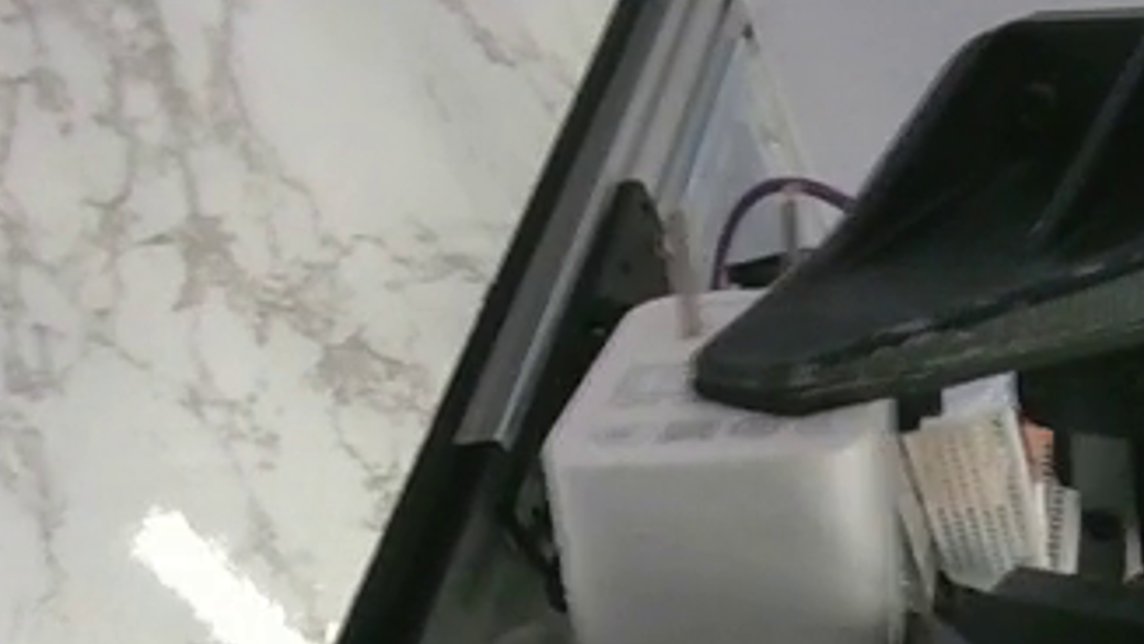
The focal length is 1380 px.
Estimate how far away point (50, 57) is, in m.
0.344
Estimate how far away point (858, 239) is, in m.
0.155
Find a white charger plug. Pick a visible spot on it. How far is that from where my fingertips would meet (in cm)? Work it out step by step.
Where the fingertips would meet: at (722, 635), depth ~ 14.9 cm
White charger plug: at (729, 537), depth ~ 12.9 cm
Forward = object depth - fingertip depth = 12.9 - 14.9 = -2.0 cm
Right of the fingertips ~ 0.1 cm
Down from the fingertips ~ -1.2 cm
Distance = sqrt(forward**2 + right**2 + down**2) = sqrt((-2.0)**2 + 0.1**2 + (-1.2)**2) = 2.3 cm
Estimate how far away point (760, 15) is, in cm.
81.3
